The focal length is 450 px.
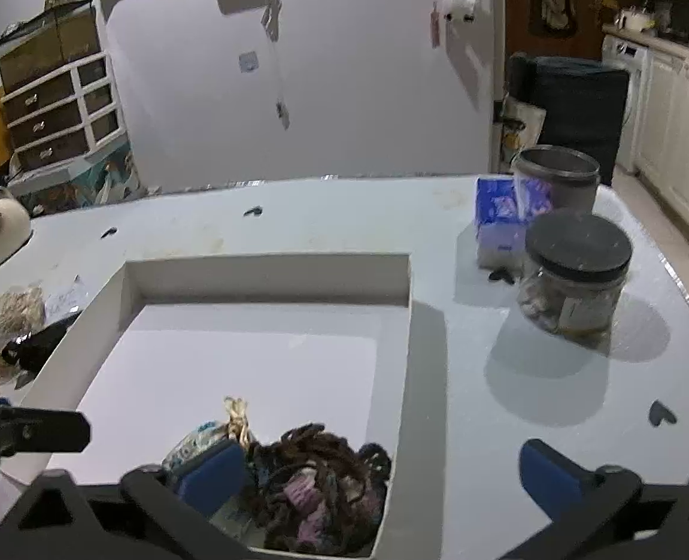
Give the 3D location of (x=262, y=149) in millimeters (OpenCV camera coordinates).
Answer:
(-251, -399, 1302)

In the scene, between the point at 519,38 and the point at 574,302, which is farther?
the point at 519,38

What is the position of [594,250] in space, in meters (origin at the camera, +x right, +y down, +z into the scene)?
(0.204, -0.030, 0.327)

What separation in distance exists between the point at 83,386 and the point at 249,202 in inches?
14.24

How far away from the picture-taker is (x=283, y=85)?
3.860 feet

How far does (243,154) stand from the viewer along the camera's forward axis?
132.0 centimetres

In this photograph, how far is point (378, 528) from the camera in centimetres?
21.9

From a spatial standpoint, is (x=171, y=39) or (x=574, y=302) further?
(x=171, y=39)

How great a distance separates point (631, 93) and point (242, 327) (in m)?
2.646

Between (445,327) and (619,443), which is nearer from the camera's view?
(619,443)

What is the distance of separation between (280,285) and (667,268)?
1.406ft

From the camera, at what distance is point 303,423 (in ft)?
1.043

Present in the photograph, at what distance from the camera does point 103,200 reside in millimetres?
1224

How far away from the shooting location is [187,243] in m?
0.574

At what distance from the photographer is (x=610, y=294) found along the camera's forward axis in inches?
12.70

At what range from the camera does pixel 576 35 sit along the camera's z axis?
8.104ft

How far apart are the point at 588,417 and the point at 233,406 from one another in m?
0.258

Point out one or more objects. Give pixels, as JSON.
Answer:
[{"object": "dark-lidded glass jar", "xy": [573, 284]}]
